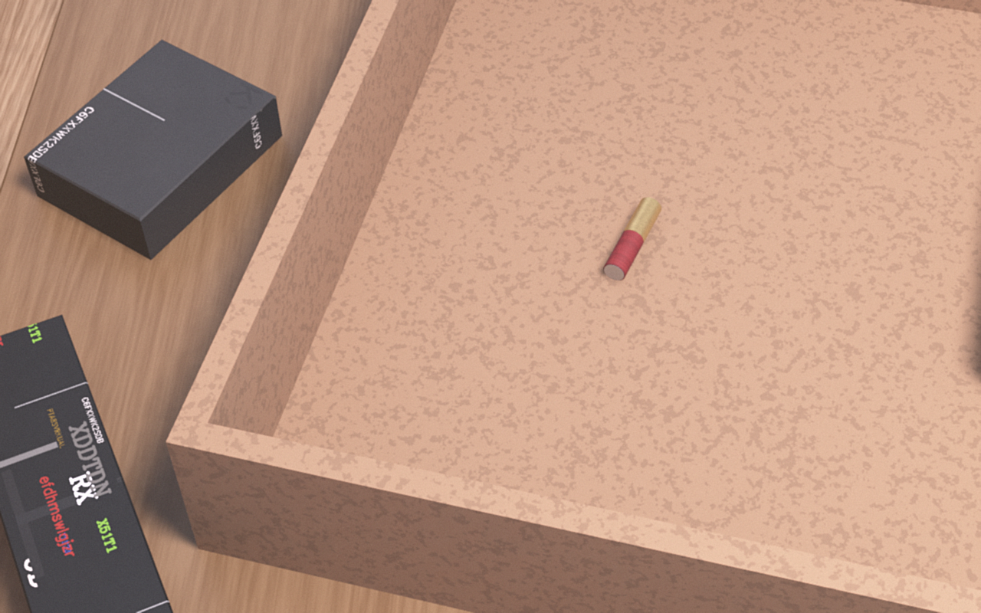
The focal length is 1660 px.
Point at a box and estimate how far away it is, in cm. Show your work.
Location: (155, 148)
Edges: (77, 218), (229, 73)
Size in pixels = sqrt((229 - 77)**2 + (218 - 73)**2) = 210 px
True size ~ 9.9 cm
Distance from the camera = focal length * true size / size in pixels = 1660 * 9.9 / 210 = 78.3 cm
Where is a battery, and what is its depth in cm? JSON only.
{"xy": [632, 238], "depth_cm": 73.5}
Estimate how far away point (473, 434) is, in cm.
68.3
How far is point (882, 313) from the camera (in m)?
0.72
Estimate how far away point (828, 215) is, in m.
0.76
